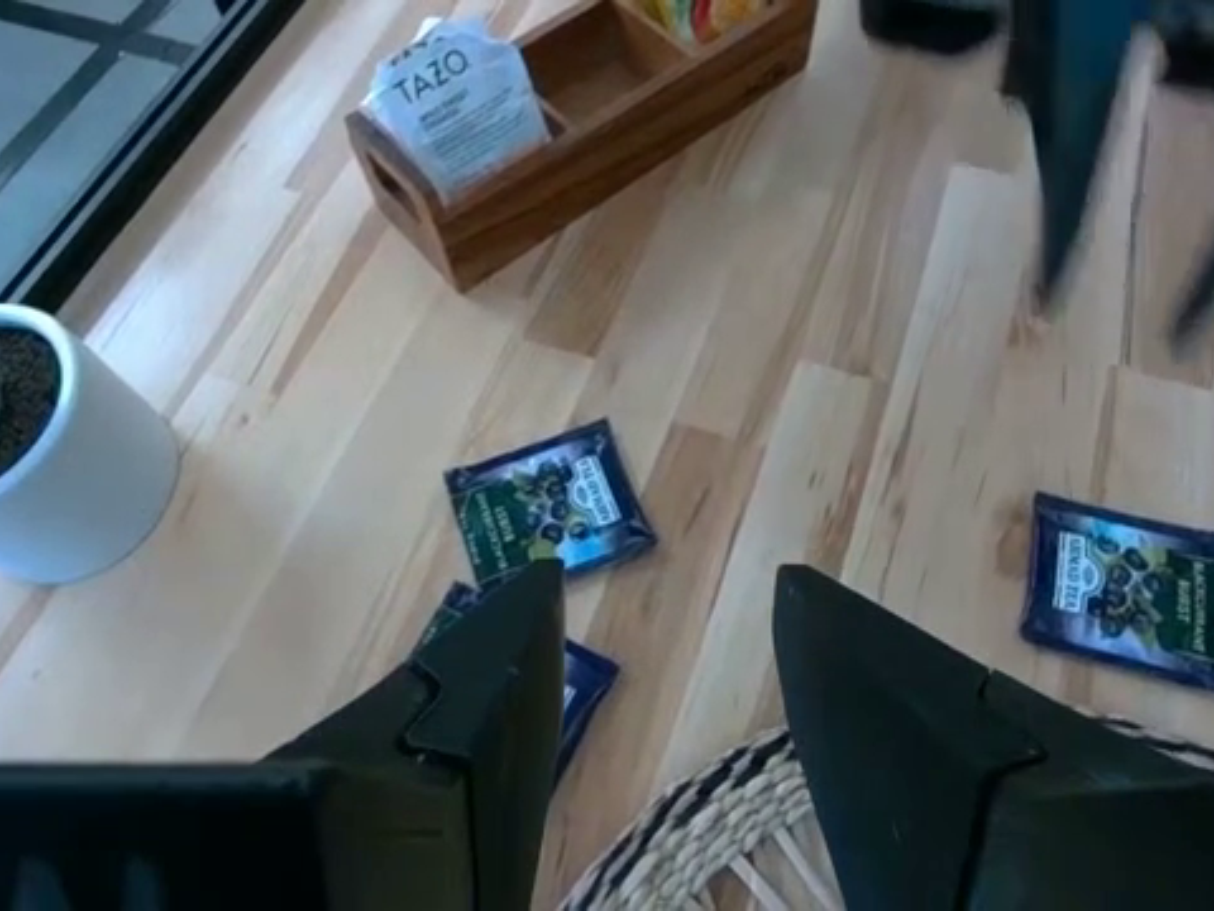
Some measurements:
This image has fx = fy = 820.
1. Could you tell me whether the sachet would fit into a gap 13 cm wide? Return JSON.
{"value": true}
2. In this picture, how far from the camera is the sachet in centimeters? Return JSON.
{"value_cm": 35.2}
